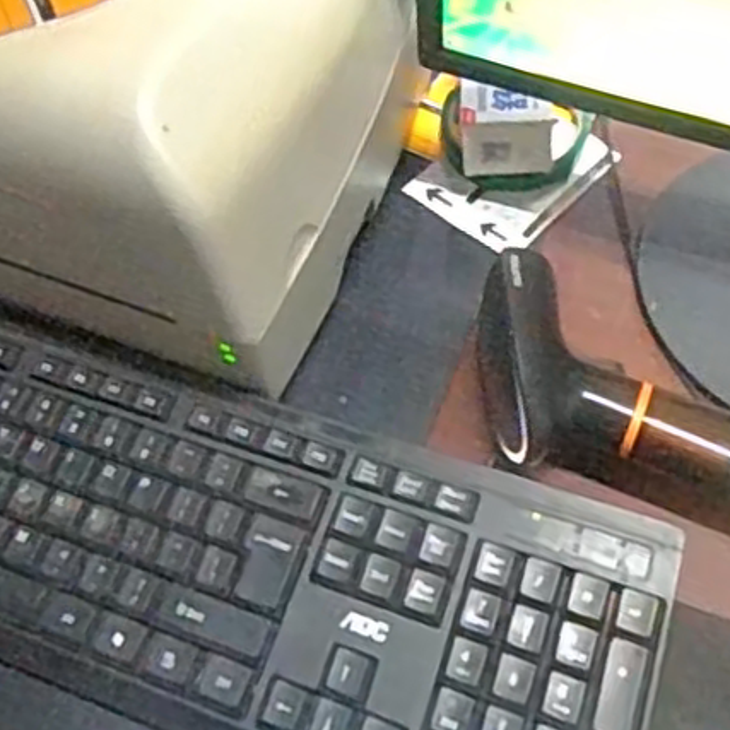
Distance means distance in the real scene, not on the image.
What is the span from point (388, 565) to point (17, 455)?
0.177 meters

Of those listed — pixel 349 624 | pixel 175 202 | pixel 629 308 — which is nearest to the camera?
pixel 175 202

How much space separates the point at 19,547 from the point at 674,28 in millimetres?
361

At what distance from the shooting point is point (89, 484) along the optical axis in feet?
1.528

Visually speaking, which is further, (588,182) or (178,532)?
(588,182)

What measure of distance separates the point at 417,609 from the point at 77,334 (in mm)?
207

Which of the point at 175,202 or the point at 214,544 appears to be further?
the point at 214,544

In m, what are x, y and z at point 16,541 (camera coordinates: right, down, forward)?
(-0.151, 0.074, 0.460)

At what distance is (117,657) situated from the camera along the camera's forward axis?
17.12 inches

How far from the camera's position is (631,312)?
1.690 ft

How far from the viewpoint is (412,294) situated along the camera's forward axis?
21.03 inches

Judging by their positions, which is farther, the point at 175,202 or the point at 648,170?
the point at 648,170

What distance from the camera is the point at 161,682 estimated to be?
1.414 feet

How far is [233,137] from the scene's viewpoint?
1.311 feet

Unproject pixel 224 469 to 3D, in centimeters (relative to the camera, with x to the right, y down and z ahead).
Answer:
(-6.1, 4.4, 46.1)

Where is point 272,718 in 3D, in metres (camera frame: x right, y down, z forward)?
(-0.035, 0.133, 0.420)

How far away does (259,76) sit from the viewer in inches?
15.95

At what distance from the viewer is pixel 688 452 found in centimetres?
44.2

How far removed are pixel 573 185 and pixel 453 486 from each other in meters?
0.203

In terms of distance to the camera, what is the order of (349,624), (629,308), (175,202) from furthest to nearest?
(629,308) → (349,624) → (175,202)

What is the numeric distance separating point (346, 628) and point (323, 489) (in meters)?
0.056

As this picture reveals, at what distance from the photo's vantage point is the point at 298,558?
0.442 metres

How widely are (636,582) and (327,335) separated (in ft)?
0.625
